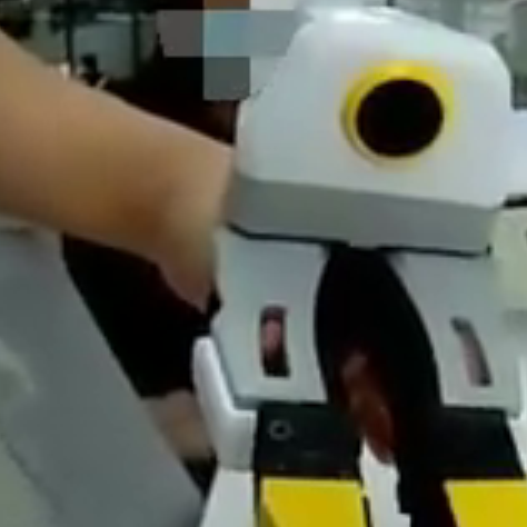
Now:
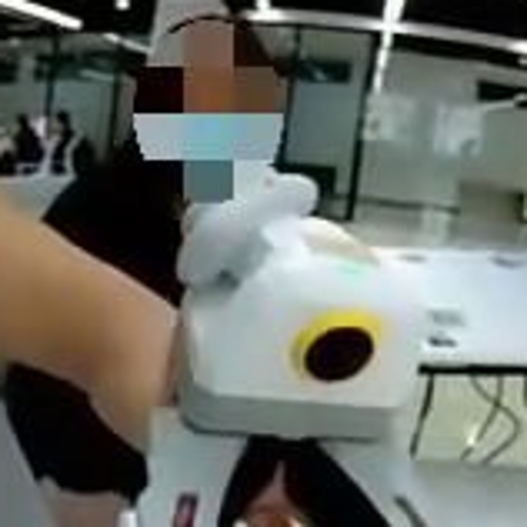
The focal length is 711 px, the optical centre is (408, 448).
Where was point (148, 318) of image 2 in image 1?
[203, 160]
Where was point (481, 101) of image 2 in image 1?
out of view
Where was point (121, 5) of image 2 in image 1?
out of view
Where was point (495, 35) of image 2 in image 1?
out of view
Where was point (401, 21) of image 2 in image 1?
out of view
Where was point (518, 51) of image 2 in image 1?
out of view
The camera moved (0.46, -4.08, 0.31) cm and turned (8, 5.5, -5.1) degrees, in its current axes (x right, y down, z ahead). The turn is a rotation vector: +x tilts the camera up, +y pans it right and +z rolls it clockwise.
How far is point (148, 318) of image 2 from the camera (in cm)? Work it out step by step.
Match in image 1: (203, 160)
Lens distortion: too large to triangulate
Depth ≈ 26.1 cm
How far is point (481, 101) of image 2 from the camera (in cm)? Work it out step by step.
Match in image 1: out of view, so can't triangulate
Depth ≈ 526.7 cm
